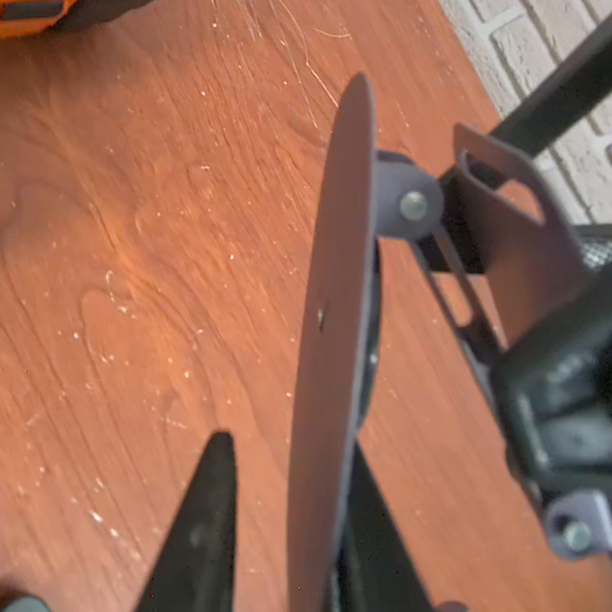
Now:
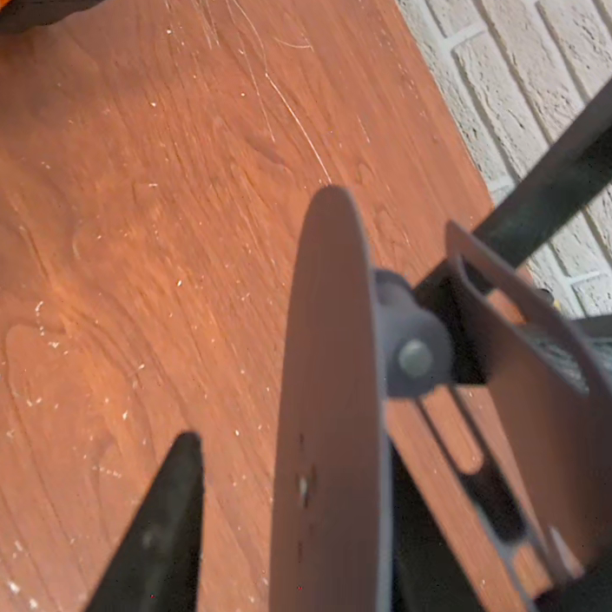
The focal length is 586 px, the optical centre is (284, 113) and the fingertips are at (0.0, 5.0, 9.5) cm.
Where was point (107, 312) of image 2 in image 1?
[167, 281]
